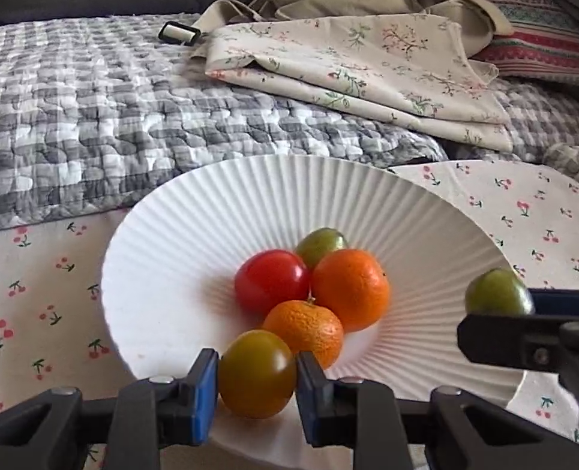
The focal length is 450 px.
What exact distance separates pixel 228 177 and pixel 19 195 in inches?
5.62

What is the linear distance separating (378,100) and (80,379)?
33.1 cm

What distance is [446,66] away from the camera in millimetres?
478

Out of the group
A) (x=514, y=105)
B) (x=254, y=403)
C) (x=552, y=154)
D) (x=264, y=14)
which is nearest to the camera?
(x=254, y=403)

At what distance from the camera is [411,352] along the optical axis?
0.215 metres

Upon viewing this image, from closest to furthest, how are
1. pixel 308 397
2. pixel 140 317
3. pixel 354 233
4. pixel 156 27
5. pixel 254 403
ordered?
pixel 308 397, pixel 254 403, pixel 140 317, pixel 354 233, pixel 156 27

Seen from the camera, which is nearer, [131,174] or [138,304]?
[138,304]

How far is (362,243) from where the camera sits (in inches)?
10.78

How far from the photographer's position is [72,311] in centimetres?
21.9

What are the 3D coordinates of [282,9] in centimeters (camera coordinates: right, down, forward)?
(-0.5, -32.1, 58.1)

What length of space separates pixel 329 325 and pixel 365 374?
0.035 metres

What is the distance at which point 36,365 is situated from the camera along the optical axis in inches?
7.41

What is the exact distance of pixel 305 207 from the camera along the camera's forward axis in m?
0.283

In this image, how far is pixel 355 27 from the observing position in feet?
1.658

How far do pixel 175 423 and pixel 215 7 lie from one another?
0.643m

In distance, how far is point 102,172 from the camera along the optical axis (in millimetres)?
285

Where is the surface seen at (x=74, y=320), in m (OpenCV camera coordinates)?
(-0.113, 0.045, 0.214)

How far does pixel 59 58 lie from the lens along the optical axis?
383mm

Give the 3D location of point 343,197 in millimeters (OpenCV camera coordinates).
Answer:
(35, -24, 289)

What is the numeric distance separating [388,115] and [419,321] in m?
0.212

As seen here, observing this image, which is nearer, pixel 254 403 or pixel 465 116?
pixel 254 403

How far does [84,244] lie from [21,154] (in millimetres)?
85

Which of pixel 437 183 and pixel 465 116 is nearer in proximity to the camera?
pixel 437 183
